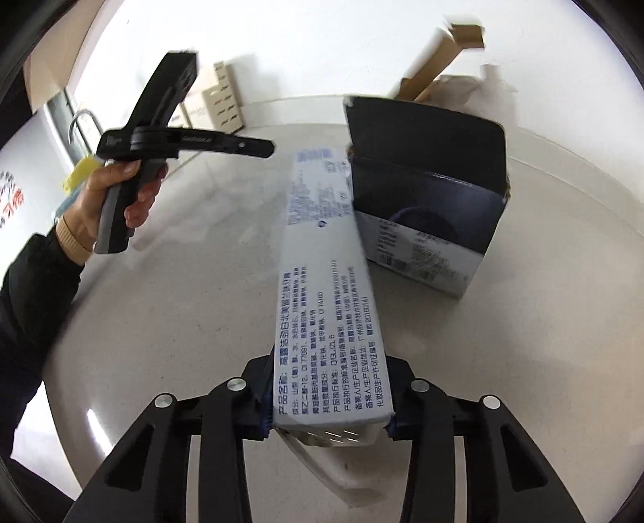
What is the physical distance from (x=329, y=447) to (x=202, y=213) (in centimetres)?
26.2

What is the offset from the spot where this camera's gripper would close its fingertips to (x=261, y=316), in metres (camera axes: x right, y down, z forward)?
(-0.044, -0.010, 0.033)

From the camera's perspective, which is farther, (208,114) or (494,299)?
(208,114)

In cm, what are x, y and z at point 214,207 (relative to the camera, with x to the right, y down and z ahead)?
(-12.7, -8.2, 25.7)

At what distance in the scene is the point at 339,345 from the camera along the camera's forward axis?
0.084 meters

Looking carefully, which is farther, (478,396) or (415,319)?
(415,319)

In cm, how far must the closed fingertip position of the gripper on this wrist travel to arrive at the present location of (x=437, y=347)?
6.6

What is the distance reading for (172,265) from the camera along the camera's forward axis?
21.0 cm

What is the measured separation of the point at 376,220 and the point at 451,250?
0.156ft

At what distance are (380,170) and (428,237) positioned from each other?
0.046 metres

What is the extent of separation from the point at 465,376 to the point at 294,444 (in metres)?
0.103

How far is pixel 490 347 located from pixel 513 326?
1.03 inches

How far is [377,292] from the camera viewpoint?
0.161 metres

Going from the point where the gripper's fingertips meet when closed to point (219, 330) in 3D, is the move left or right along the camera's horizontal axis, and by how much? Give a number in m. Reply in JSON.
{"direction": "left", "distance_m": 0.075}

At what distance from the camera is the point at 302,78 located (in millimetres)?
347

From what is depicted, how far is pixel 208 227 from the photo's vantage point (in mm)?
235

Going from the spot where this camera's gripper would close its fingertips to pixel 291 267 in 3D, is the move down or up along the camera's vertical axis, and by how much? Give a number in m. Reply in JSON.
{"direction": "up", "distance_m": 0.042}

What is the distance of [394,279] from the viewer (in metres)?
0.165

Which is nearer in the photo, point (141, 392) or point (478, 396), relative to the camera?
point (478, 396)

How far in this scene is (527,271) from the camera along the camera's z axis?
0.488 feet

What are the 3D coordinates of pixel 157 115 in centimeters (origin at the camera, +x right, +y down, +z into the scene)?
(-13.2, -12.9, 12.9)

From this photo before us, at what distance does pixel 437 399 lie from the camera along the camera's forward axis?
0.068 meters

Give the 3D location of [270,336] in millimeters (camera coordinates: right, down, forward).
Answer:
(-35, 37, 153)

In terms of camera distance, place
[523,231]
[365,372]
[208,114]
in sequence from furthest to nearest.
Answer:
[208,114]
[523,231]
[365,372]

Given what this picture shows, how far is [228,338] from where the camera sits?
0.156 metres

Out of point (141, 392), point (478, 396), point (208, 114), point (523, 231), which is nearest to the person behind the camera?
point (478, 396)

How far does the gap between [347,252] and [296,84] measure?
1.428 feet
